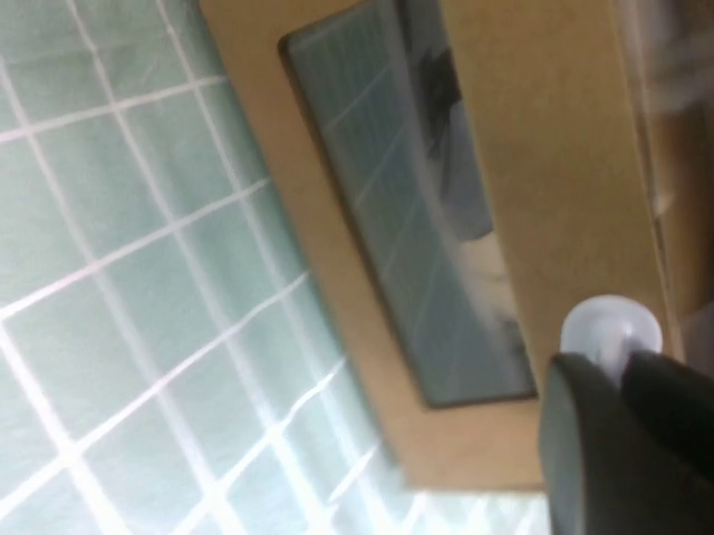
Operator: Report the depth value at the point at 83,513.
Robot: 0.218 meters.
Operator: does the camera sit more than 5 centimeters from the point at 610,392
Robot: Yes.
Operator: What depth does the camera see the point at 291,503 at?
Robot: 0.293 meters.
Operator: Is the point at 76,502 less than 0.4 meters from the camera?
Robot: Yes.
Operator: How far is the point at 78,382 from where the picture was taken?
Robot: 0.225 meters.
